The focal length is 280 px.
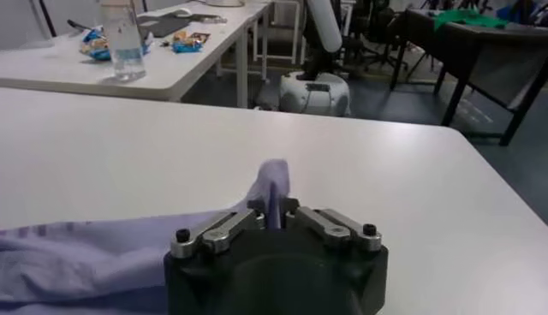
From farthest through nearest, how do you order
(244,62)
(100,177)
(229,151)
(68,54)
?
1. (244,62)
2. (68,54)
3. (229,151)
4. (100,177)

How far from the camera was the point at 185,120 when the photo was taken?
50.9cm

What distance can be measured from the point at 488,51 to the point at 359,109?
3.280 ft

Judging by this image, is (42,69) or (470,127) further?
(470,127)

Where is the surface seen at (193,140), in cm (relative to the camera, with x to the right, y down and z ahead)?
(-13.5, -3.2, 45.4)

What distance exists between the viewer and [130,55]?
0.64m

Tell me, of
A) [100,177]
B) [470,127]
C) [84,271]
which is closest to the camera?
[84,271]

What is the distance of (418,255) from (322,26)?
1.99 meters

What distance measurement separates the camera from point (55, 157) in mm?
401

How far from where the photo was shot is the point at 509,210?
35.1cm

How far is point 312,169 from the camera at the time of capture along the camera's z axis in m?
0.40

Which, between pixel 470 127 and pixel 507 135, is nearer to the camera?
pixel 507 135

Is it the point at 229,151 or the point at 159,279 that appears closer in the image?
the point at 159,279

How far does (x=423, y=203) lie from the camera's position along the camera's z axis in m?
0.35

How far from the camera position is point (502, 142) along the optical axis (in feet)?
6.83

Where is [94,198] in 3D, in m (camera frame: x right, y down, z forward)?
(-0.218, 0.045, 0.337)

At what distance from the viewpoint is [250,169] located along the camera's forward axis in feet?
1.30

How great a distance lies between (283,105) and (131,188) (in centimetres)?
200.1

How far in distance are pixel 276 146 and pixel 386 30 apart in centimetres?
335.5

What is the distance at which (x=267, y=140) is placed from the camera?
462 mm

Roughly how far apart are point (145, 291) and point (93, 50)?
85.5 cm

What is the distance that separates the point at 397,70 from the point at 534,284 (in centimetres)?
298.8

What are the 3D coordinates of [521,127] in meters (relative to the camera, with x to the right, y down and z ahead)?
(2.084, -0.280, 2.404)
